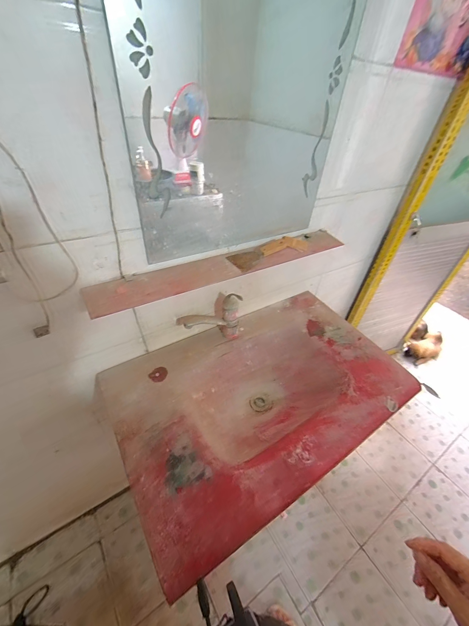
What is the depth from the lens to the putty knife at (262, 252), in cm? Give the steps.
Opposite edges: (233, 265), (308, 238)
Physical size across the view ≈ 21.9 cm
Size in the image = sqrt((308 - 233)^2 + (265 - 238)^2) = 80 px
Focal length ≈ 260 px
Depth = focal length * physical size / size in the image = 260 * 21.9 / 80 = 71.2 cm
